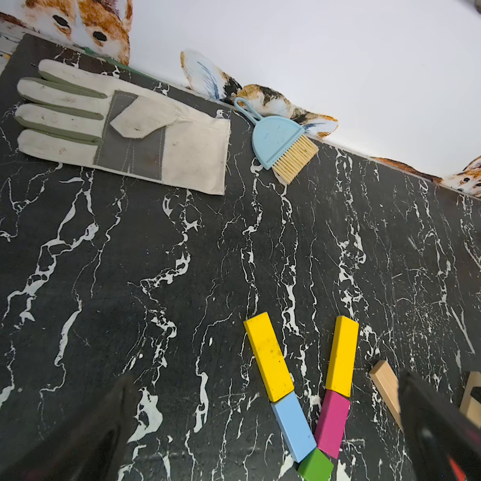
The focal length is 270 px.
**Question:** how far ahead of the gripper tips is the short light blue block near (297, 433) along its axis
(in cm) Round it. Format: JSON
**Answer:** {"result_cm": 11}

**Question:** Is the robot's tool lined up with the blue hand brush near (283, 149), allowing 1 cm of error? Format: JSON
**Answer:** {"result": false}

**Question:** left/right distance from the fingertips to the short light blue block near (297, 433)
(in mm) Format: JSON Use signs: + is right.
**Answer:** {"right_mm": 31}

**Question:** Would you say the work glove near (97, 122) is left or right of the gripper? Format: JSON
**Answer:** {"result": "left"}

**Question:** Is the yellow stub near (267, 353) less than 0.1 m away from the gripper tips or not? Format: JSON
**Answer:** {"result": false}

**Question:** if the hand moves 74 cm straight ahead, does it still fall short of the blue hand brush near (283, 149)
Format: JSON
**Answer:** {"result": false}

